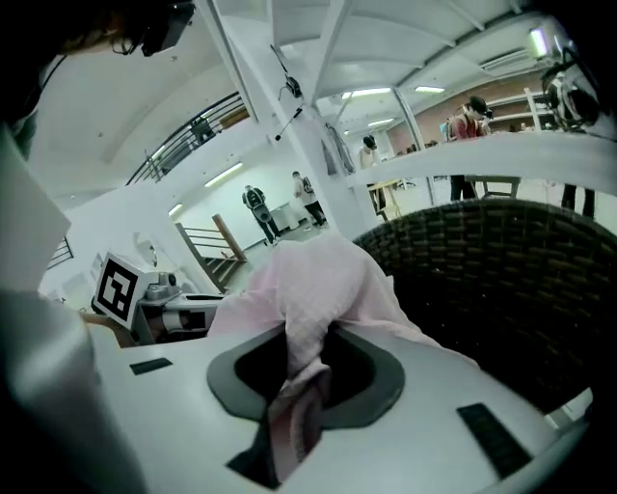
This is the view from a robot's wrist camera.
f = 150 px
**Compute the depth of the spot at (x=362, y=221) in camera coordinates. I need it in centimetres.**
72.7cm

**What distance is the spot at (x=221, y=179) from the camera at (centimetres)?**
358.5cm

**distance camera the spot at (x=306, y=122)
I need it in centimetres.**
57.7cm

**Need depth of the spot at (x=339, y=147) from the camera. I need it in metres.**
0.583m

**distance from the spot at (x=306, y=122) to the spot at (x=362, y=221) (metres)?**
0.578m

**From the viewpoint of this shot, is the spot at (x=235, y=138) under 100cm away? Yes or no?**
no

